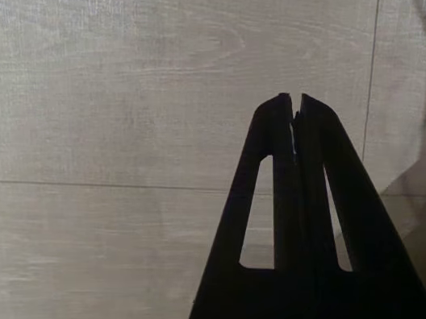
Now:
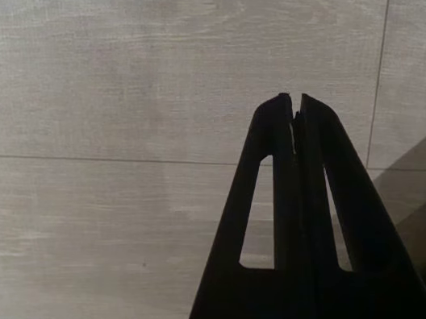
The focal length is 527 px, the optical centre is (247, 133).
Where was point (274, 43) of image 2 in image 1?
[272, 76]
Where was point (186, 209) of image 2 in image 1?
[189, 233]
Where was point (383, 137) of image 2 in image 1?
[373, 163]
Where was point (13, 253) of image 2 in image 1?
[22, 277]
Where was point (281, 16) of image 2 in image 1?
[278, 52]
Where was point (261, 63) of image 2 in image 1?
[259, 94]
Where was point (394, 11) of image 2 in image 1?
[380, 47]
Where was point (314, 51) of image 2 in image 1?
[308, 83]
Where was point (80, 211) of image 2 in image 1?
[88, 235]
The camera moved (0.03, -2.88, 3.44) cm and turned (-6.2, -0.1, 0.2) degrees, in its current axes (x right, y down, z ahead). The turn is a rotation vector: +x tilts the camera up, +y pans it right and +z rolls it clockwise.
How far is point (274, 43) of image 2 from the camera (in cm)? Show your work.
Match in image 1: (272, 76)
Lens distortion: small
Corrected for the turn = (272, 76) rotated by (6.2, 0.1, -0.2) degrees = (273, 17)
Shift in y = 17 - 43 = -26 px
Pixels from centre = 17 - 133 = -116 px
Depth = (focal length * move down - pixels from centre * move ahead) / shift = (527 * (-2.88) - (-116) * 3.44) / (-26) = (-1517.76 - (-399.04)) / (-26) = -1118.72 / (-26) = 43.0 cm
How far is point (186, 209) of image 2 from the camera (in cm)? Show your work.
Match in image 1: (189, 233)
Lens distortion: small
Corrected for the turn = (189, 233) rotated by (6.2, 0.1, -0.2) degrees = (191, 175)
Shift in y = 175 - 209 = -34 px
Pixels from centre = 175 - 133 = 42 px
Depth = (focal length * move down - pixels from centre * move ahead) / shift = (527 * (-2.88) - 42 * 3.44) / (-34) = (-1517.76 - 144.48) / (-34) = -1662.24 / (-34) = 48.9 cm
